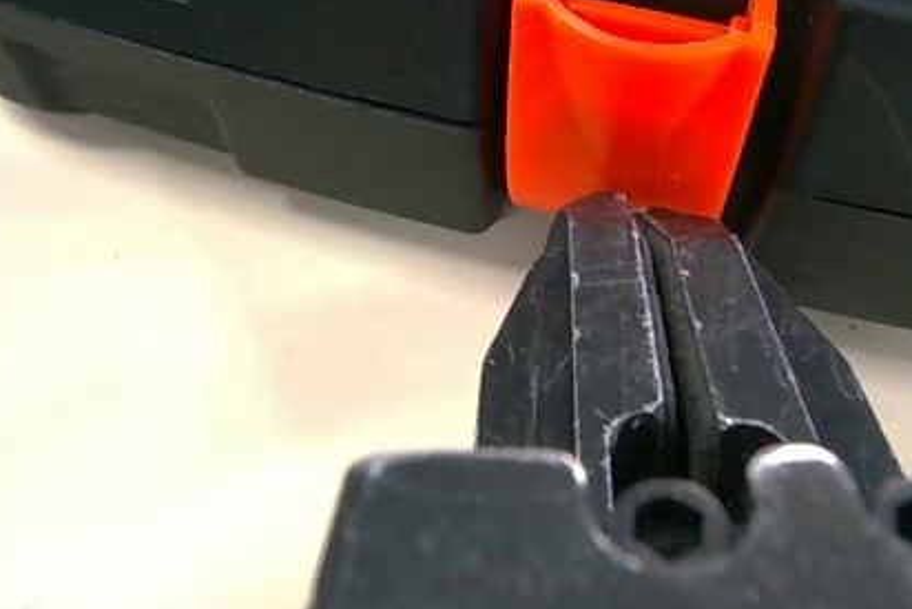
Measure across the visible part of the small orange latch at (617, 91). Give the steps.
Real span: about 2.8 cm
Opposite edges: (508, 69), (753, 119)
Span in pixels = sqrt((753 - 508)^2 + (119 - 69)^2) = 250 px
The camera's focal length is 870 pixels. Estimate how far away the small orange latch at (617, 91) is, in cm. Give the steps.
Distance from the camera = focal length * real span / span in pixels = 870 * 2.8 / 250 = 9.7 cm
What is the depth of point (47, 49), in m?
0.123
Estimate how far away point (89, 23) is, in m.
0.113
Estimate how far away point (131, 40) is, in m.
0.113
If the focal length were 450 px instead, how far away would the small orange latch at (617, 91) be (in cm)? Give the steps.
Distance from the camera = focal length * real span / span in pixels = 450 * 2.8 / 250 = 5.0 cm
